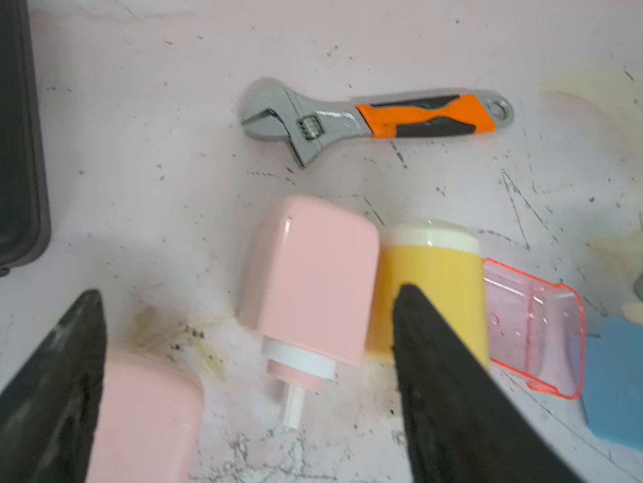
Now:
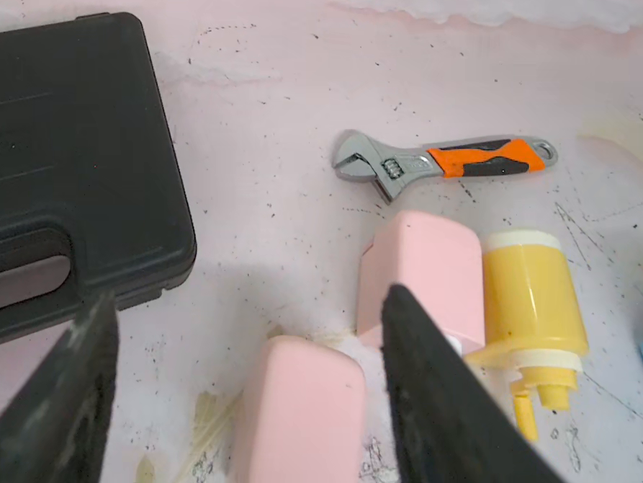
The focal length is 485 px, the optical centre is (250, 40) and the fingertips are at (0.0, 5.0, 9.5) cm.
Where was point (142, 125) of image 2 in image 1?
out of view
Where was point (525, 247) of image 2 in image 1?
[432, 249]
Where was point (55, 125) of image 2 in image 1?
out of view
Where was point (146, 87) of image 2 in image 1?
out of view
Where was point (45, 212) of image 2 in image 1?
out of view
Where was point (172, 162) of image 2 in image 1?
[23, 124]
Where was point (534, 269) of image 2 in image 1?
[439, 274]
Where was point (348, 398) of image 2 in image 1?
[173, 432]
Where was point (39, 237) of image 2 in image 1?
out of view
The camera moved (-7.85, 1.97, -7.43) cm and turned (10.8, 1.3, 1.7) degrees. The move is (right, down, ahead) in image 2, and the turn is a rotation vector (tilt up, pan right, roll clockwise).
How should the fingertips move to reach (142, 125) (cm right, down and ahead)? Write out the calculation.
Match in image 1: out of view, so can't triangulate
Depth ≈ 32.3 cm
Right of the camera ≈ -7.2 cm
Down from the camera ≈ 5.3 cm
From the fingertips = (right, down, depth) - fingertips = (-7.2, 5.3, 32.3) - (0.0, 5.0, 9.5) = (-7.2, 0.3, 22.8) cm
Is that point where the fingertips would close? no
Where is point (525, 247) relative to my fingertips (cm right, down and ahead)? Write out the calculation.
Match in image 1: (432, 249)
Lens distortion: small
Corrected for the turn = (432, 249) rotated by (-10.8, -1.3, -1.7) degrees = (446, 360)
Shift in y = 360 - 247 = 113 px
Pixels from centre = 360 - 40 = 320 px
Depth = (focal length · move down - pixels from centre · move ahead) / shift = (485 · 1.97 - 320 · (-7.43)) / 113 = (955.45 - (-2377.6)) / 113 = 3333.05 / 113 = 29.5 cm
Right of the camera ≈ 16.7 cm
Down from the camera ≈ 11.9 cm
From the fingertips = (right, down, depth) - fingertips = (16.7, 11.9, 29.5) - (0.0, 5.0, 9.5) = (16.7, 6.9, 20.0) cm
Is that point where the fingertips would close? no
